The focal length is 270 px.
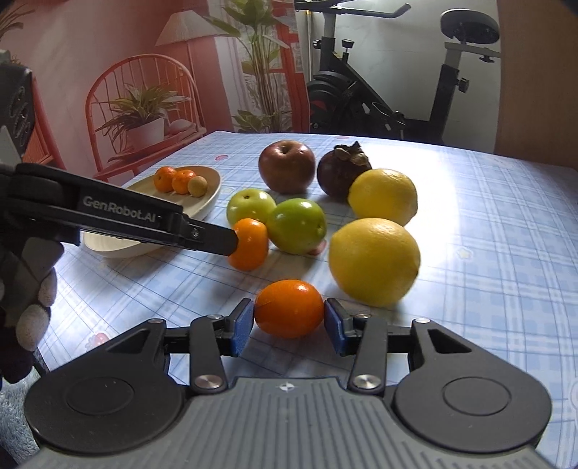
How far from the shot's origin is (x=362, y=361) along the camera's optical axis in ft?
0.21

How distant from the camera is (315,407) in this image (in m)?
0.05

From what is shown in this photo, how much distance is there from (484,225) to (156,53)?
100.3 centimetres

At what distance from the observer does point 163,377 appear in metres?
0.05

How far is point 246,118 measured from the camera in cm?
101.7

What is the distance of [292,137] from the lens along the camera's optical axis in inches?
20.06

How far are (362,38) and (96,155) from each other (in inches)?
53.03

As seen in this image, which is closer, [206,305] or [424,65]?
[206,305]

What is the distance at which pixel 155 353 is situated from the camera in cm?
6.6

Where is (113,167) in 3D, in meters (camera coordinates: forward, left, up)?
(0.782, 0.599, 0.242)

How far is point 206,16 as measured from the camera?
709 millimetres

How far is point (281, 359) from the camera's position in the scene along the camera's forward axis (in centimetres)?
15.2

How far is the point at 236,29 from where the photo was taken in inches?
31.57

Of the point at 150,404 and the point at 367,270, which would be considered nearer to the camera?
the point at 150,404

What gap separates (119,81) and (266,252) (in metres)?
0.87

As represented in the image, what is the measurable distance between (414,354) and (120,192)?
0.12 meters

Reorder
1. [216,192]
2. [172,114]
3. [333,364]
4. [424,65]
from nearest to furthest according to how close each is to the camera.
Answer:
[333,364] → [216,192] → [172,114] → [424,65]

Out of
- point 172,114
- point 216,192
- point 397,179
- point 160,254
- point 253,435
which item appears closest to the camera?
point 253,435

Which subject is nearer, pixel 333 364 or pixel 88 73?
pixel 333 364

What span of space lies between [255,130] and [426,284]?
3.404ft

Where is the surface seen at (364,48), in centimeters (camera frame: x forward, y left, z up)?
(111.4, -41.9, 99.2)

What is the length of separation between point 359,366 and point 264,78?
1152 mm

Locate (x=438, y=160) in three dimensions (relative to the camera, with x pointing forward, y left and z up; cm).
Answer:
(35.0, -23.3, 11.7)
